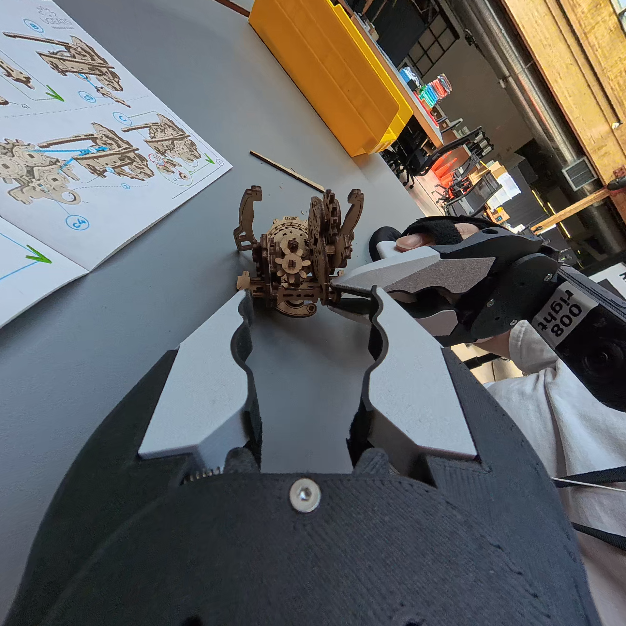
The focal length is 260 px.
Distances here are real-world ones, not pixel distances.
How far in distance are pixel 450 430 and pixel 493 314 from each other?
0.537 feet

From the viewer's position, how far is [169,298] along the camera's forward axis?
0.14 metres

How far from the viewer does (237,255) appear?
0.604ft

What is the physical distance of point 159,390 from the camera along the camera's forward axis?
0.08 m

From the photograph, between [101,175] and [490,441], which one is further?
[101,175]

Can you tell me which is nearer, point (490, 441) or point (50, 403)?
point (490, 441)

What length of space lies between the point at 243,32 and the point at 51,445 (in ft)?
1.80

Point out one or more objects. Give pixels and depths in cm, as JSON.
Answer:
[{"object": "thin wooden strip", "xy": [288, 171], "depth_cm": 28.2}, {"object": "open instruction booklet", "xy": [101, 135], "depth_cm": 15.4}, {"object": "yellow bin", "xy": [338, 74], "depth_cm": 40.5}, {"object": "grey table", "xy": [101, 355], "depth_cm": 10.9}, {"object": "small wooden gear model", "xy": [294, 257], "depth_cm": 12.4}]

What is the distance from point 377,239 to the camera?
35.0 cm

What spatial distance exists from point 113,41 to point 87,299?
8.60 inches

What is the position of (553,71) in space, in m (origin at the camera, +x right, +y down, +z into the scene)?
(4.433, -4.458, 4.849)

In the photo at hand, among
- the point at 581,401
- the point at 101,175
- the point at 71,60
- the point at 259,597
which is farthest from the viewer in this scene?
the point at 581,401

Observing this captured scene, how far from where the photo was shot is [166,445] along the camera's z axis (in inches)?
2.47

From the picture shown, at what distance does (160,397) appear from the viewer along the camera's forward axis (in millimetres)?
75

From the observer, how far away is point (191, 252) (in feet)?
0.53

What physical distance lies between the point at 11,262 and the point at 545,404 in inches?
16.26

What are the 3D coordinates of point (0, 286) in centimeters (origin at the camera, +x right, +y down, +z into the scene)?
(-10.9, -0.9, 9.2)

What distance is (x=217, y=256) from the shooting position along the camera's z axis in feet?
0.56
